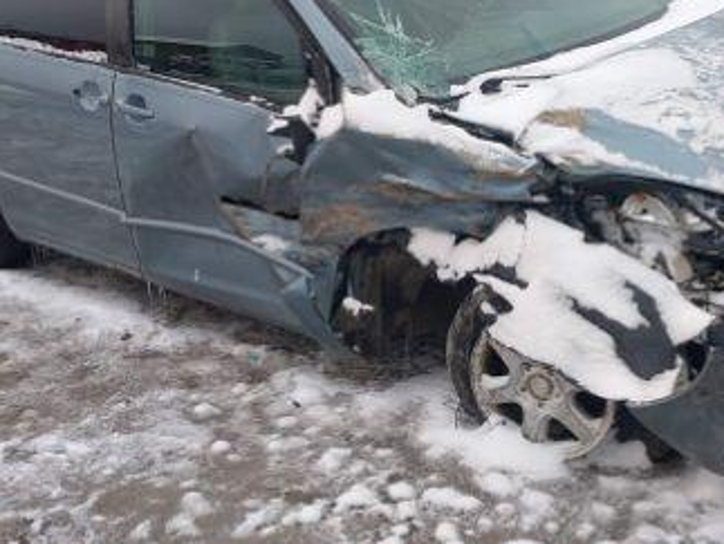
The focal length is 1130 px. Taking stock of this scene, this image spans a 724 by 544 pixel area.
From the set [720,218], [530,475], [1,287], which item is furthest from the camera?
[1,287]

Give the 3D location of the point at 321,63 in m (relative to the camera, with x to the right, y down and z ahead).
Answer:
(-0.13, -0.69, 3.70)

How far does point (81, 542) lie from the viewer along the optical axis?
3486 mm

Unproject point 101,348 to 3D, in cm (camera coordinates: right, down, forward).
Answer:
(-108, 31, 485)

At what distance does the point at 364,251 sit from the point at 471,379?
1.78 ft

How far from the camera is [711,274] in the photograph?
9.85 feet

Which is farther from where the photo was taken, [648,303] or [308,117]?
[308,117]

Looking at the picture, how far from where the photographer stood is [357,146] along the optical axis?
352 centimetres

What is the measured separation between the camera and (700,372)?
114 inches

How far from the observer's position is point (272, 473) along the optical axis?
370 centimetres

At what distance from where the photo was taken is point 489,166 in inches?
127

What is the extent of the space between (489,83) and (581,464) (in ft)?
3.99

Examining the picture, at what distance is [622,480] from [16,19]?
3.29m

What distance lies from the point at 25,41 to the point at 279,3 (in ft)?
5.21

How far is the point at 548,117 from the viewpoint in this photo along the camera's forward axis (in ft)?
10.5

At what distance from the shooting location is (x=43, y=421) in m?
4.28

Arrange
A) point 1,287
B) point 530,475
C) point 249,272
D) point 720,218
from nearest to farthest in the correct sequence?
point 720,218
point 530,475
point 249,272
point 1,287

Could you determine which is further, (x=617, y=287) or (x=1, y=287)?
(x=1, y=287)

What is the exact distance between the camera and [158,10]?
170 inches

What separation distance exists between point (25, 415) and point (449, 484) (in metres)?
1.76

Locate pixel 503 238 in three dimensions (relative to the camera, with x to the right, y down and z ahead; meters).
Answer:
(0.41, -0.10, 3.27)

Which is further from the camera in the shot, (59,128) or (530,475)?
(59,128)

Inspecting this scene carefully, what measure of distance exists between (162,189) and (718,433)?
2353mm
